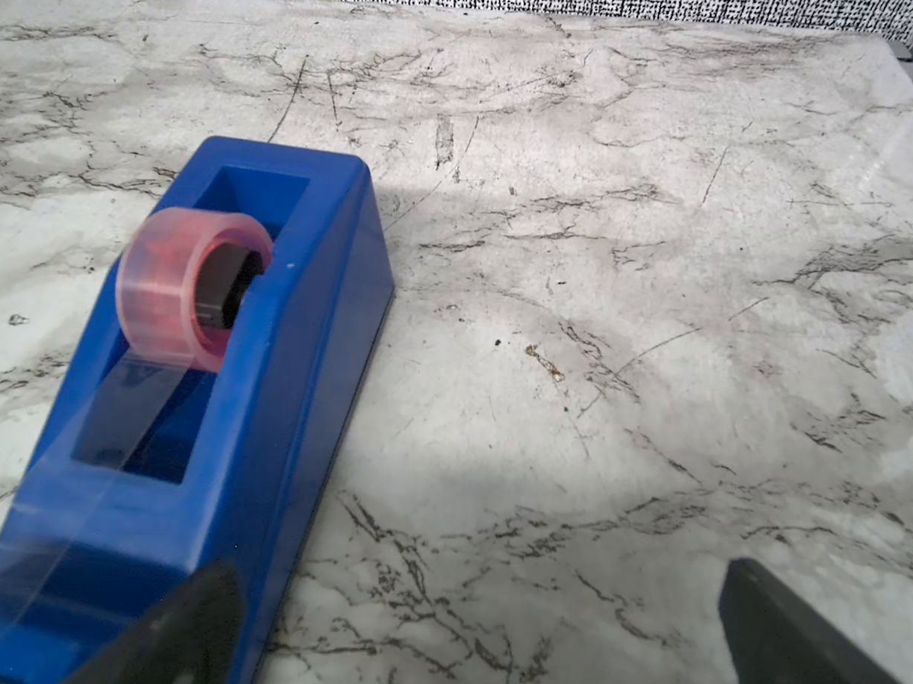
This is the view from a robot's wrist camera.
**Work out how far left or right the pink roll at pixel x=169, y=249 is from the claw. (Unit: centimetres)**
8.0 cm left, approximately.

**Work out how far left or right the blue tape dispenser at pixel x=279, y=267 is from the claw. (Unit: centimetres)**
5.7 cm left, approximately.

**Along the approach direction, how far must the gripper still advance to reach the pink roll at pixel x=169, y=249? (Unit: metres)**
0.056 m or so.

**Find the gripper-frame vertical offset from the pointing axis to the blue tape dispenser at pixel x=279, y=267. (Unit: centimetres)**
Go 3.7 cm up.

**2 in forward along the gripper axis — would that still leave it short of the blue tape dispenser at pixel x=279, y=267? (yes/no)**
yes

